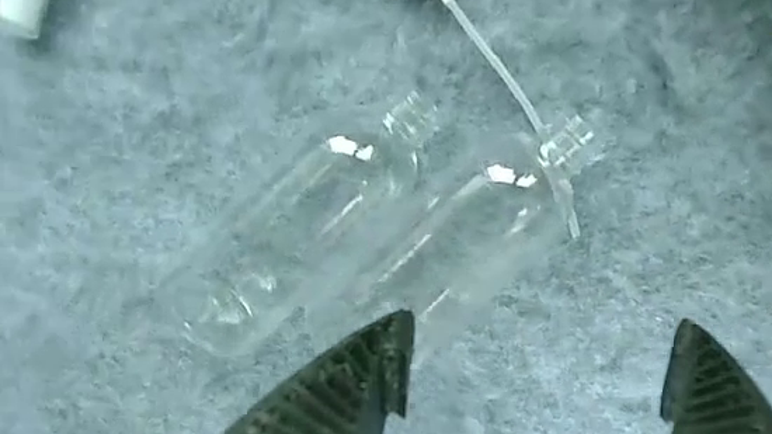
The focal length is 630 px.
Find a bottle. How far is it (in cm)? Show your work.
Location: (278, 253)
Edge pixels: (188, 336), (434, 120)
Span in the image = √((434 − 188)² + (336 − 120)²) = 327 px
Real span ≈ 13.2 cm
Distance from the camera = focal length × real span ÷ span in the image = 630 × 13.2 ÷ 327 = 25.4 cm
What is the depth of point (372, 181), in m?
0.23
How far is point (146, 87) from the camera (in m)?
0.24
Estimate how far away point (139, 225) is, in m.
0.25
